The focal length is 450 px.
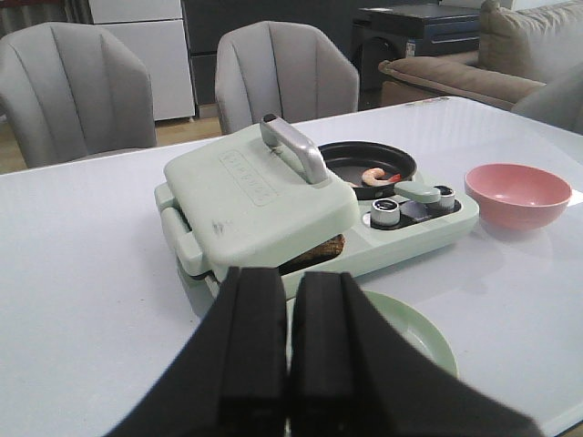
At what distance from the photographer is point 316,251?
46.2cm

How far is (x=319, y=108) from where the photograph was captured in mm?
1520

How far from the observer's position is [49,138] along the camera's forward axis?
1.57 meters

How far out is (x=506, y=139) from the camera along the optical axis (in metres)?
0.92

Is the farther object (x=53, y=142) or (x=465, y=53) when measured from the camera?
(x=465, y=53)

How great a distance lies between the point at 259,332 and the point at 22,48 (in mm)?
1743

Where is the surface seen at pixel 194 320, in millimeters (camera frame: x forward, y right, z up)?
(479, -105, -130)

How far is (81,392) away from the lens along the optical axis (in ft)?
1.33

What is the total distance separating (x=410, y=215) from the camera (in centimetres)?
54.0

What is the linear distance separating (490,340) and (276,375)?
432 millimetres

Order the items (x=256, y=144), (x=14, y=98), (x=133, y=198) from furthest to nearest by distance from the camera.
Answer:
(x=14, y=98) > (x=133, y=198) > (x=256, y=144)

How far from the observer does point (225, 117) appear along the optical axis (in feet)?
4.45

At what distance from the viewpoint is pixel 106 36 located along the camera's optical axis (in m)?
1.63

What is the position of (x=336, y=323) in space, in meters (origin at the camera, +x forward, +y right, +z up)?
(0.095, 0.009, -0.027)

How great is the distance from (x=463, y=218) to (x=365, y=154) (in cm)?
21.3

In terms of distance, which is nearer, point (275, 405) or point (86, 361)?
point (275, 405)

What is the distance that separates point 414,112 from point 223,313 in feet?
3.53

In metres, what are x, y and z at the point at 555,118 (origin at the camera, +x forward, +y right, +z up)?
(1.043, 0.608, 0.184)

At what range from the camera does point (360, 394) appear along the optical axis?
7.5cm

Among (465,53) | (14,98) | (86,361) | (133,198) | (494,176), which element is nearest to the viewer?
(86,361)

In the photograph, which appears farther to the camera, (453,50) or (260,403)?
(453,50)

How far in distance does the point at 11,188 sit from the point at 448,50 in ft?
6.69

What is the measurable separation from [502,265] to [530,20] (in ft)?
5.73
